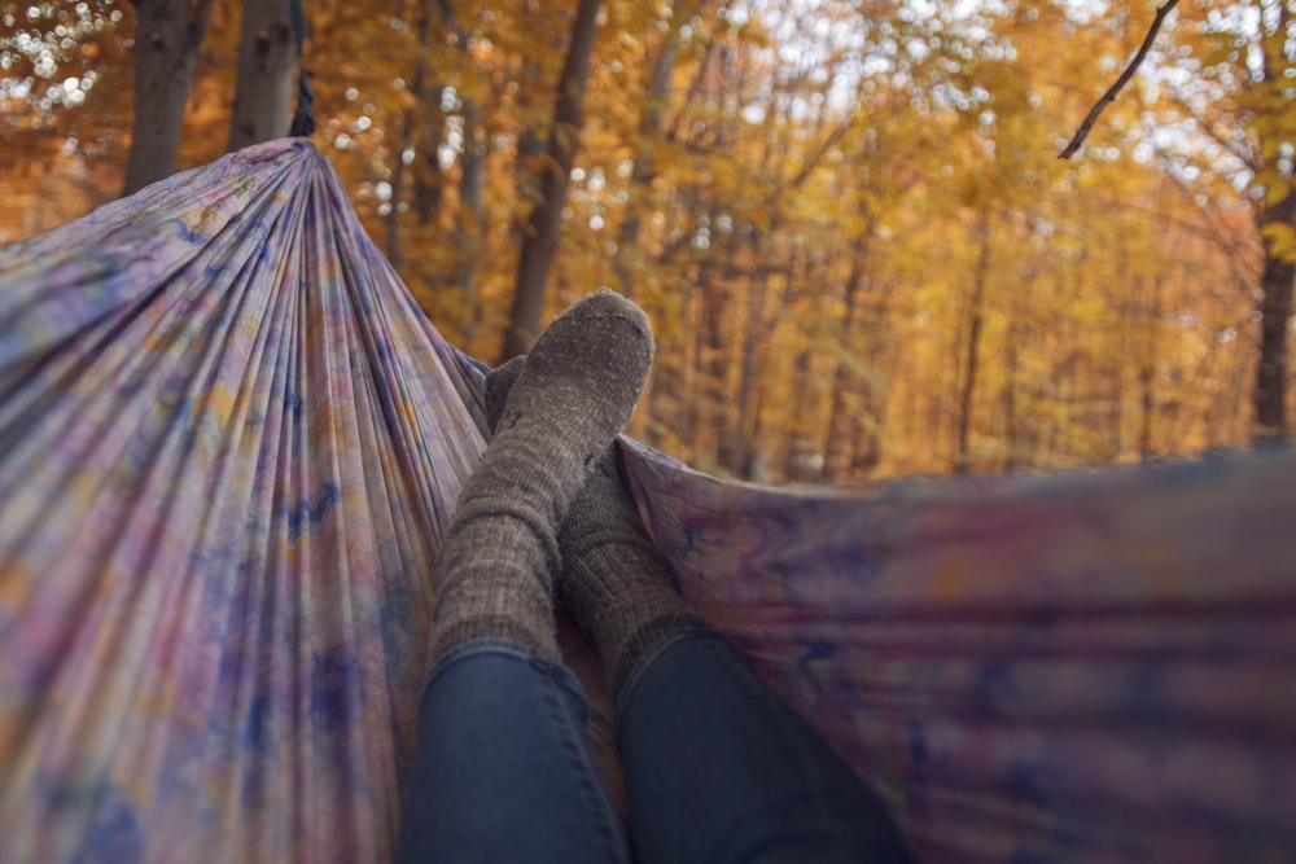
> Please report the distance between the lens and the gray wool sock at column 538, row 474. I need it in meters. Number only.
0.700
